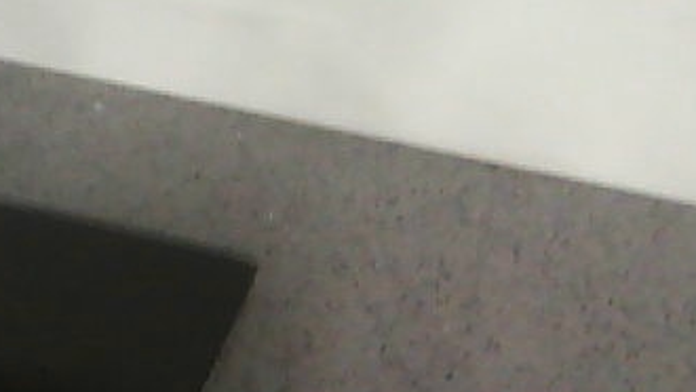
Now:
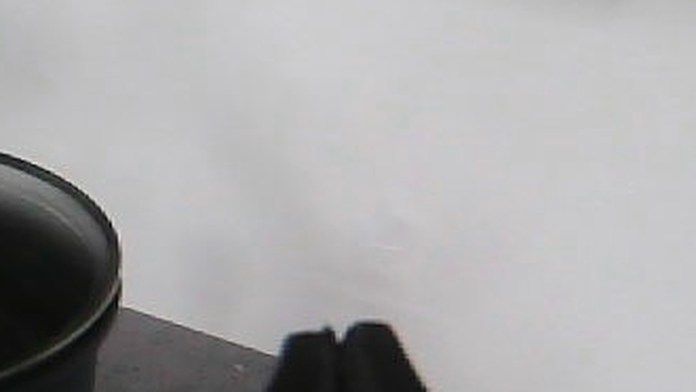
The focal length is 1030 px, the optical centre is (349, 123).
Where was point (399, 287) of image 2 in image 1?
out of view
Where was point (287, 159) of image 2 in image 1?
out of view
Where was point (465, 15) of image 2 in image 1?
out of view
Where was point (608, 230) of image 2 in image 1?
out of view
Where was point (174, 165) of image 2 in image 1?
out of view
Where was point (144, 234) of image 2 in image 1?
out of view
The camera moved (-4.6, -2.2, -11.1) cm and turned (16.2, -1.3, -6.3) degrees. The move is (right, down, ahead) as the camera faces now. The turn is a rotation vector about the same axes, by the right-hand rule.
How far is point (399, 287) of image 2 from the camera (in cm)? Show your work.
Same point in image 1: out of view, so can't triangulate
Depth by eye ≈ 54.7 cm
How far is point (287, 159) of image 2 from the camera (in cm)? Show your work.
Same point in image 1: out of view, so can't triangulate
Depth by eye ≈ 54.8 cm
